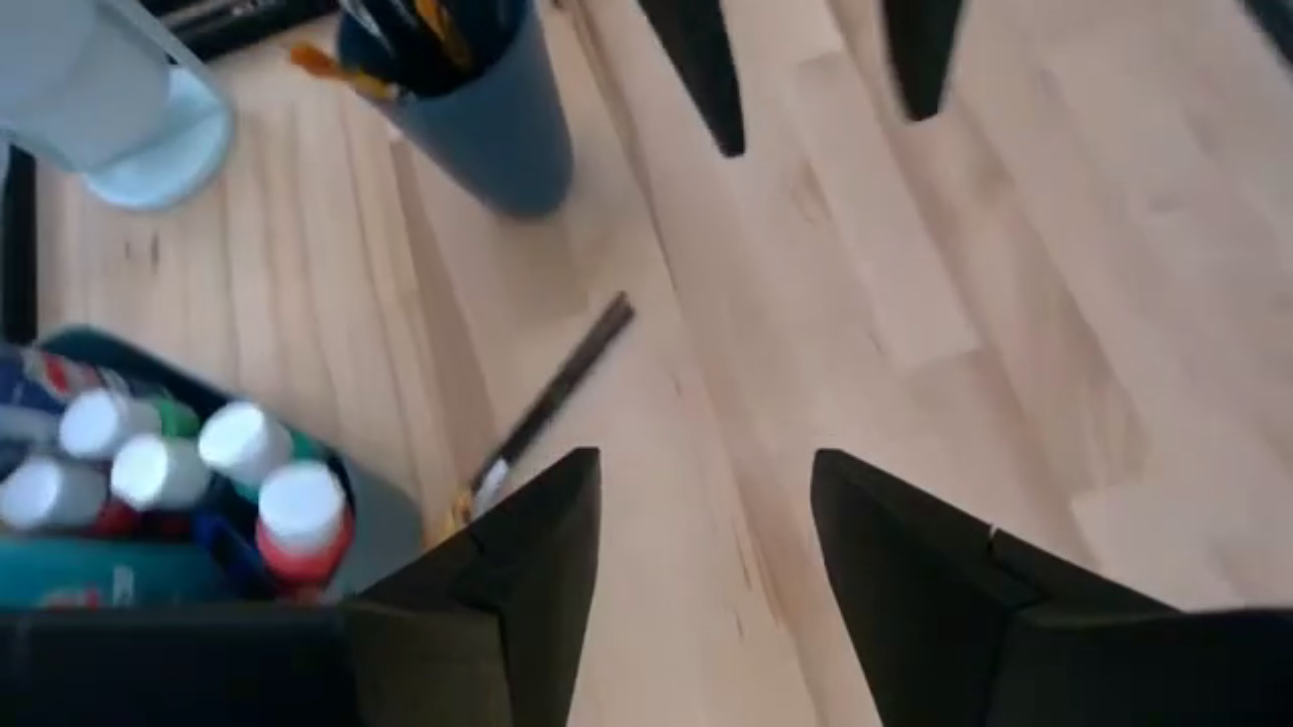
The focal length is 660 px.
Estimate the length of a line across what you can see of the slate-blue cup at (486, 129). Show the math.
Physical size ~ 7.1 cm
Endpoints: (450, 172), (548, 60)
Size in the image = sqrt((548 - 450)**2 + (172 - 60)**2) = 149 px
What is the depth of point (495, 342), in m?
0.360
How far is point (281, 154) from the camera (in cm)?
41.7
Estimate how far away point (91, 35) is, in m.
0.337
